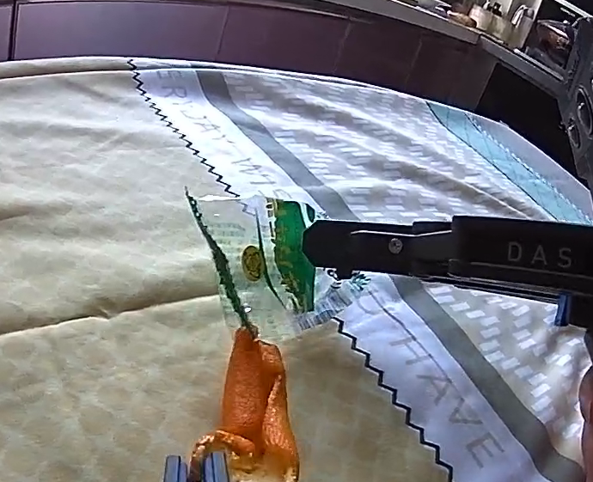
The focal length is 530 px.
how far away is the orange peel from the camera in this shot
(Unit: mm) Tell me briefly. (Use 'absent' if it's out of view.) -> Depth: 154 mm.
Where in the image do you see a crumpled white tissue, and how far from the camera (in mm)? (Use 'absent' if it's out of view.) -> absent
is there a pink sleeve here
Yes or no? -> no
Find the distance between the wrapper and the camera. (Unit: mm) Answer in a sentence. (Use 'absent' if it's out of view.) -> I'd say 192 mm.
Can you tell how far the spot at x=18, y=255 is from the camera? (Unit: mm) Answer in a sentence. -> I'd say 184 mm.
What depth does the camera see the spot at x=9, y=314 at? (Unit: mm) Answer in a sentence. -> I'd estimate 159 mm.
